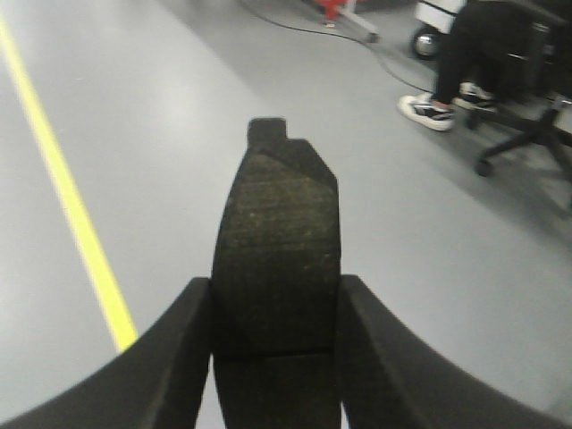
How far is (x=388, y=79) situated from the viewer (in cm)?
247.3

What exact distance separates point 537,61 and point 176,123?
1445mm

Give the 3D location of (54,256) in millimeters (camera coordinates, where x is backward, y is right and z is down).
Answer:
(-1394, -685, 188)

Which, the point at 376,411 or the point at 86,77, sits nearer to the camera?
the point at 376,411

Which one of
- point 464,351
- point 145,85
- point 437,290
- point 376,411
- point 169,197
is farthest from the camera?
point 145,85

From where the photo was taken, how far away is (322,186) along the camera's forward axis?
0.12m

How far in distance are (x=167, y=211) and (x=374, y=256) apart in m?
0.74

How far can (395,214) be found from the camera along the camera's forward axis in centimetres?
165.2

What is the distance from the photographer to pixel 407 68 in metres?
2.60

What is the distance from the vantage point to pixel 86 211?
1547 mm

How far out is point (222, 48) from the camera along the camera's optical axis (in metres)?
2.62

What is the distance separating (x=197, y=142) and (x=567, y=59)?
1422 millimetres

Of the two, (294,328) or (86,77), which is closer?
(294,328)

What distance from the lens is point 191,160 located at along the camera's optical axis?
5.907 feet

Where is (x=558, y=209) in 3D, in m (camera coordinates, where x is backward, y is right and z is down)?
(-1.745, 1.119, 0.053)

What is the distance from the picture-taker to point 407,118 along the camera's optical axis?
217.3 centimetres

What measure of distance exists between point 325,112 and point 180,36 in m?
1.12

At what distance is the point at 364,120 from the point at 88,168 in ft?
4.13

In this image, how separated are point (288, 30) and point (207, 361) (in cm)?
299.2

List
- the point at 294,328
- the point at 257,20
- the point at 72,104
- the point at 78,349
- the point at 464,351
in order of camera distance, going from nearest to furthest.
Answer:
the point at 294,328 < the point at 78,349 < the point at 464,351 < the point at 72,104 < the point at 257,20

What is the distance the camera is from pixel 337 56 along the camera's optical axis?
2.65 metres

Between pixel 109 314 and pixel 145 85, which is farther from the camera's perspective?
pixel 145 85

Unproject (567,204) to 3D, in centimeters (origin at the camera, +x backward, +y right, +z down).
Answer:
(-177.3, 117.7, 3.3)
